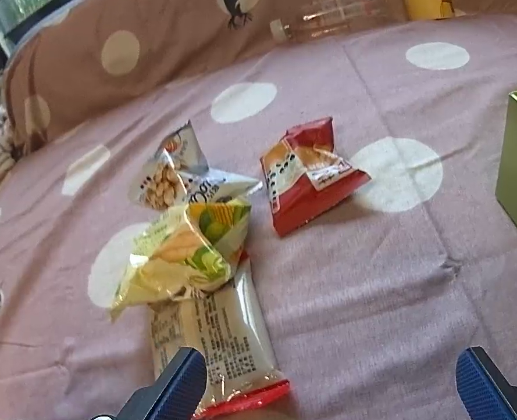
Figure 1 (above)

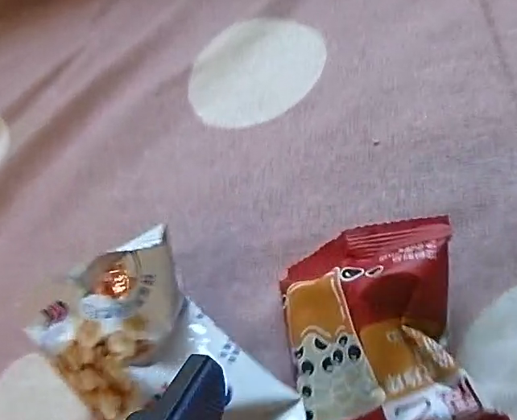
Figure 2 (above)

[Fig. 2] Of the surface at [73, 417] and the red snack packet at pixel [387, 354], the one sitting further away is the surface at [73, 417].
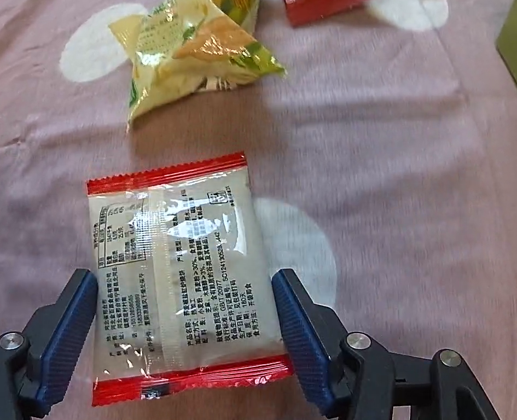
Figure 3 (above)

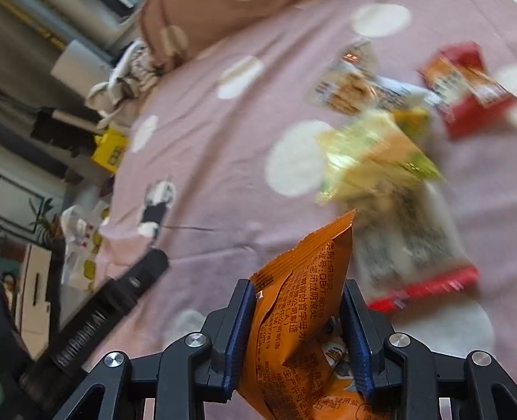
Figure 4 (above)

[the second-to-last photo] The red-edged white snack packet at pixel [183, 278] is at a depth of 12 cm.
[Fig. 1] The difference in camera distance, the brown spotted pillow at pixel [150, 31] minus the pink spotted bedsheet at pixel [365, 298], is 31 cm.
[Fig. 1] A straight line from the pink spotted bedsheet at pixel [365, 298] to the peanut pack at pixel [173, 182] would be 13 cm long.
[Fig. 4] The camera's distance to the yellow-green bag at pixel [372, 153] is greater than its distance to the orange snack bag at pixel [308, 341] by 6 cm.
